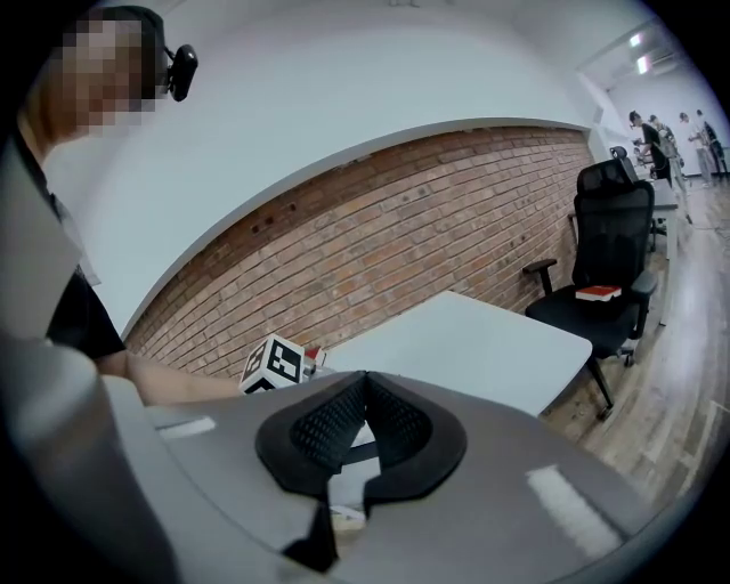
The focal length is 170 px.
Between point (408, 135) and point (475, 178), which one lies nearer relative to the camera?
point (408, 135)

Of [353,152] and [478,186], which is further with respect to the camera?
[478,186]

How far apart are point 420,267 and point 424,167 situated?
0.462 m

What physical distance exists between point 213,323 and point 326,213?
2.579 ft

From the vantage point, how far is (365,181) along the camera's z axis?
2.159 ft

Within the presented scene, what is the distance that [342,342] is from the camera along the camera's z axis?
757mm

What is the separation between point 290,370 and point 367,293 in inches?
21.56

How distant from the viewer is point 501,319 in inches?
15.63

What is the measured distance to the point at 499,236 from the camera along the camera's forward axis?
737 millimetres

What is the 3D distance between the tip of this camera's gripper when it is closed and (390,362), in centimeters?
42.3

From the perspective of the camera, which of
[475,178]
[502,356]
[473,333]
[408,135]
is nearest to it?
[502,356]

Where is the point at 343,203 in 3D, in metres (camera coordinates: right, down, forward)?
(-0.102, -0.352, 0.667)

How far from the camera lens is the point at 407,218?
2.281 ft

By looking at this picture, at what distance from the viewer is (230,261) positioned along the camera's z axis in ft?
2.170

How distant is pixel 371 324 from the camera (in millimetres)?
754

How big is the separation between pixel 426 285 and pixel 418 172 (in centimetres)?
51.0

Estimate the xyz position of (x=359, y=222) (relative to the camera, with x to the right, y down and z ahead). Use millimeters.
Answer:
(-35, -271, 685)

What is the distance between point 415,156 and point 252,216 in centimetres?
77.3

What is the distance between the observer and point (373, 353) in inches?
22.68

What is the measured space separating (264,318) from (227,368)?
422mm

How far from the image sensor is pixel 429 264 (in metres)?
0.733

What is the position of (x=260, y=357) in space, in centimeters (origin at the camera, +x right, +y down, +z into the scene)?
(-13.6, 8.7, 18.8)

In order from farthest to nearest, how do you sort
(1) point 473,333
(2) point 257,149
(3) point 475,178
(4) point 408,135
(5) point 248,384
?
1. (3) point 475,178
2. (4) point 408,135
3. (2) point 257,149
4. (1) point 473,333
5. (5) point 248,384

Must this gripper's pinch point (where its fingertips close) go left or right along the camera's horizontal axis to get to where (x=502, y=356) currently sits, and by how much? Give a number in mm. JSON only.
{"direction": "right", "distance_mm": 295}

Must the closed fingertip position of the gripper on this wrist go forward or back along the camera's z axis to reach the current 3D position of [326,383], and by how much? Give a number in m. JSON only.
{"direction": "back", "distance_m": 0.020}

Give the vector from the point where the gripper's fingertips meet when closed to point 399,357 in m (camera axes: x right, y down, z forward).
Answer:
(0.100, 0.153, 0.381)

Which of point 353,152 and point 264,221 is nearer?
point 353,152
